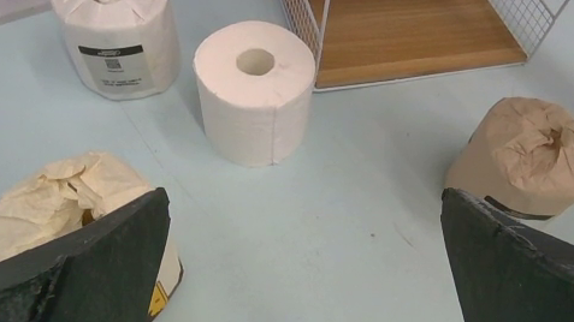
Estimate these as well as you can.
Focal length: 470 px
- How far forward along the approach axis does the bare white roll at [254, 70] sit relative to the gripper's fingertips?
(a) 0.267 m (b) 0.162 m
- (a) 0.267 m
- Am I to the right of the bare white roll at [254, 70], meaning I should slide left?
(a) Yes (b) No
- (a) Yes
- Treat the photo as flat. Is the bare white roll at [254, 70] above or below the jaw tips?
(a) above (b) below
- (a) above
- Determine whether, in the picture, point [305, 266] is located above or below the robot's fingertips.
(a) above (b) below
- (b) below
